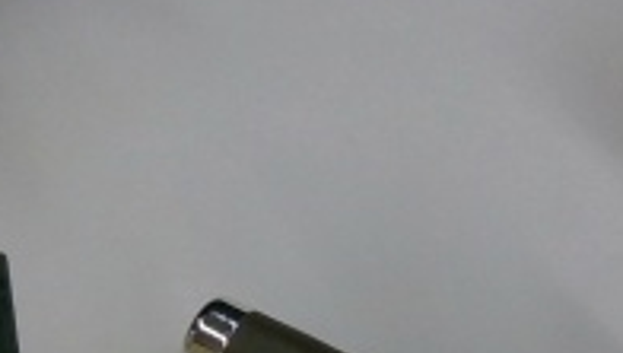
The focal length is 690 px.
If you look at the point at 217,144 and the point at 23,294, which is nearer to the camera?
the point at 23,294

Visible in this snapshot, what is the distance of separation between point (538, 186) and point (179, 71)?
0.401ft

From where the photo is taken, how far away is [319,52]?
243 mm

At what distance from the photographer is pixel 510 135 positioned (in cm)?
21.3

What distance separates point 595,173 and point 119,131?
14.4cm

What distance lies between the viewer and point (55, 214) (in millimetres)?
194

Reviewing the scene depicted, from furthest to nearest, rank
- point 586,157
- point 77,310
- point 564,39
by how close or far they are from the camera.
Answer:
point 564,39, point 586,157, point 77,310

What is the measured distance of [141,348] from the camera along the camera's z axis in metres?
0.164

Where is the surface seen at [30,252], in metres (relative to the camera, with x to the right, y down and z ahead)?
(-0.077, 0.021, 0.185)

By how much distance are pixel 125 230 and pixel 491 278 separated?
0.099 m

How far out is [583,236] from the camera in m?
0.185

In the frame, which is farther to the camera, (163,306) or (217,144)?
(217,144)

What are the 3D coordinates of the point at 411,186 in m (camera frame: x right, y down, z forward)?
(0.028, 0.003, 0.199)

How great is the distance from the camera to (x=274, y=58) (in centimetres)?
24.1

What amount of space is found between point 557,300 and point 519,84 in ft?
0.275

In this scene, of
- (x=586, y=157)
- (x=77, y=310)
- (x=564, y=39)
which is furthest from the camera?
(x=564, y=39)

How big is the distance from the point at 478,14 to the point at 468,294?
12.3 centimetres

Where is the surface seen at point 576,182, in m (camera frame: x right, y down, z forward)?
(0.075, 0.002, 0.199)

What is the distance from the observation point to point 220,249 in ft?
0.606

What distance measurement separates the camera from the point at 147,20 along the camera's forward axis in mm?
258

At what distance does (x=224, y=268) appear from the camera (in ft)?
0.591

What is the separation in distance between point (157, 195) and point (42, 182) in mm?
36
